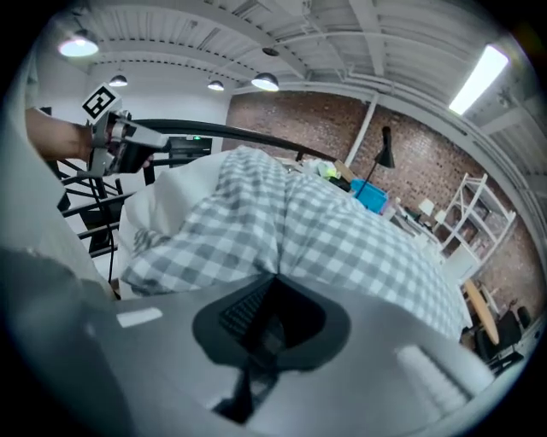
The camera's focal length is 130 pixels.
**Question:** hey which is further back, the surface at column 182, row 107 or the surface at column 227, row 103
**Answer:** surface at column 227, row 103

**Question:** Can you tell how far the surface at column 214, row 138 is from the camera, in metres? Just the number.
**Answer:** 5.29

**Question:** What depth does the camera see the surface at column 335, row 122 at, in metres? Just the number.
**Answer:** 2.34

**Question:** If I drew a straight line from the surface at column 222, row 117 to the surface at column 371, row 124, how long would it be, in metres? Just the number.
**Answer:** 5.84

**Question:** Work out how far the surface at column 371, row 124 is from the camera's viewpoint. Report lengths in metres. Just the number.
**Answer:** 1.87

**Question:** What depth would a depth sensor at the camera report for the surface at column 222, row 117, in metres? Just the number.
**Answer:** 4.86

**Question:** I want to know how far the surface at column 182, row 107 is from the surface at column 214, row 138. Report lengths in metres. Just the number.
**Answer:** 2.01

